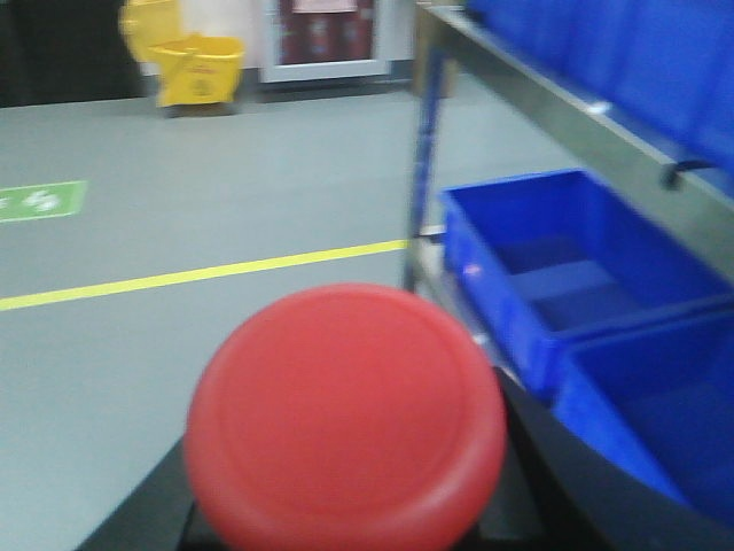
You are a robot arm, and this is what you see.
**From the camera's point of view, is the spot at (x=668, y=92) or the spot at (x=76, y=290) farther away?**
the spot at (x=76, y=290)

**How far is the spot at (x=21, y=234) from where the picture was taken?**
2.06 m

**Which is closest to the camera between the spot at (x=350, y=320) and the spot at (x=436, y=241)?**
the spot at (x=350, y=320)

**Can you estimate how far the spot at (x=413, y=194) is from the spot at (x=21, y=234)?**
1.58 m

**Depth reading at the spot at (x=413, y=194)?**
1.22 m

**What's the camera depth reading for the spot at (x=246, y=278)?**
1.86 m

